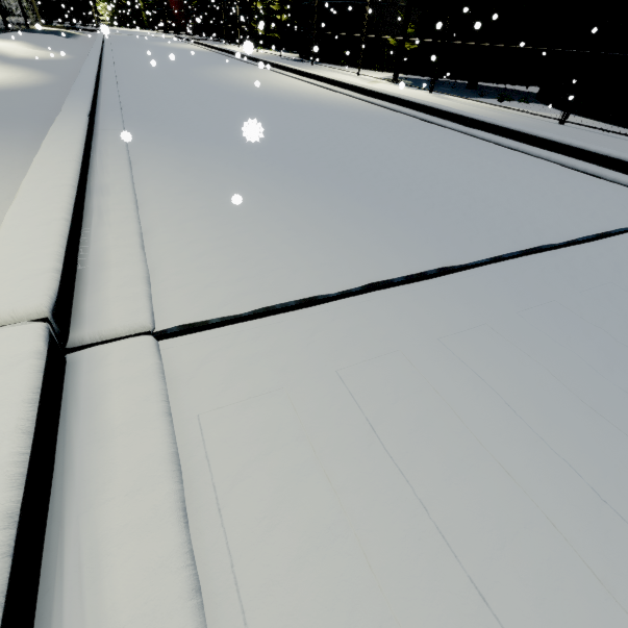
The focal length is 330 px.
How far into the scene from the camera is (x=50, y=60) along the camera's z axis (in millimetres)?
13021

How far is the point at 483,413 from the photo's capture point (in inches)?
63.6

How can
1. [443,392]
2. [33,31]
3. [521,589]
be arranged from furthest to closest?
1. [33,31]
2. [443,392]
3. [521,589]

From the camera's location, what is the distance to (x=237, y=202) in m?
2.67

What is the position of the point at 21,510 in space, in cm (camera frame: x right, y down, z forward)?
(-84, 56, 97)

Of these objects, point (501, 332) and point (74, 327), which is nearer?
point (74, 327)

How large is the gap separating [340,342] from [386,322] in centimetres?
36

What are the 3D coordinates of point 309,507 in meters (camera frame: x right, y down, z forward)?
(-0.02, 0.71, 1.24)

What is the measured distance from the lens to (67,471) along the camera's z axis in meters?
1.20

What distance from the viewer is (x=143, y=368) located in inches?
62.4

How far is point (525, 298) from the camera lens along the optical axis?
2.43 metres

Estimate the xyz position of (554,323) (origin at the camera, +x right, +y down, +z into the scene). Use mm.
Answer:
(1594, 60, 2224)

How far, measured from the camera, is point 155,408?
1412 millimetres

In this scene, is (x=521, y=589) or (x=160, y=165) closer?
(x=521, y=589)

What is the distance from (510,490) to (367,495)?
59 centimetres

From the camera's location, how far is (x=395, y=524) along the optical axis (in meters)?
1.23

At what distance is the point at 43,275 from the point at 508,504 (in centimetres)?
237

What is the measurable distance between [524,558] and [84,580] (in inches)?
55.2

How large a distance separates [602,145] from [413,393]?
8.55m

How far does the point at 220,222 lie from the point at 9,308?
1761 millimetres

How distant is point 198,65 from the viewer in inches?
577

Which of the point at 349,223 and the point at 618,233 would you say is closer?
the point at 349,223

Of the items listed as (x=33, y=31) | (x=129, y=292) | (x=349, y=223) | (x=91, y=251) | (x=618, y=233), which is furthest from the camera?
(x=33, y=31)
